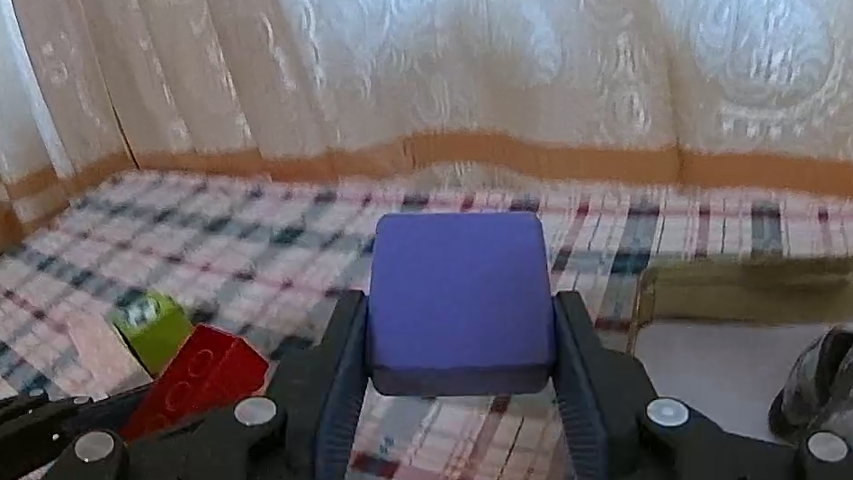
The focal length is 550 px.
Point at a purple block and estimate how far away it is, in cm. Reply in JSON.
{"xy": [462, 316], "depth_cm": 10.9}
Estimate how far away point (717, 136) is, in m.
0.346
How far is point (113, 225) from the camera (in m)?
0.481
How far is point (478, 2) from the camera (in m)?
0.379
